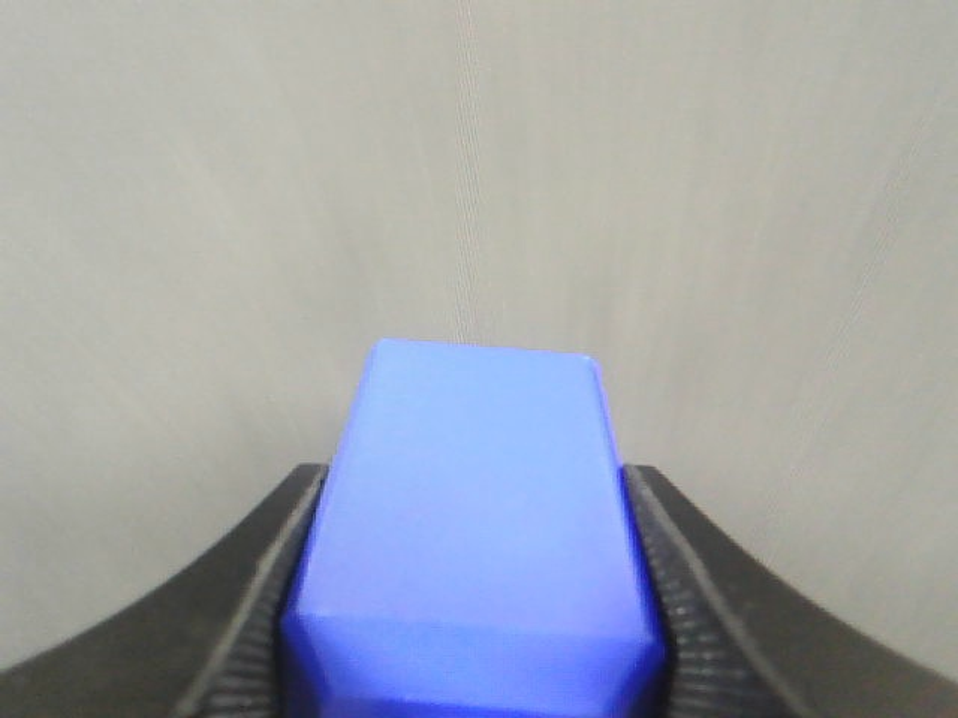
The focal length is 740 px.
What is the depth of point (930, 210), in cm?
32.5
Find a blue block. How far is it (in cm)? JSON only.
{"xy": [470, 584], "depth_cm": 8.7}
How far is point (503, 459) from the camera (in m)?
0.11
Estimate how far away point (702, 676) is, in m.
0.07
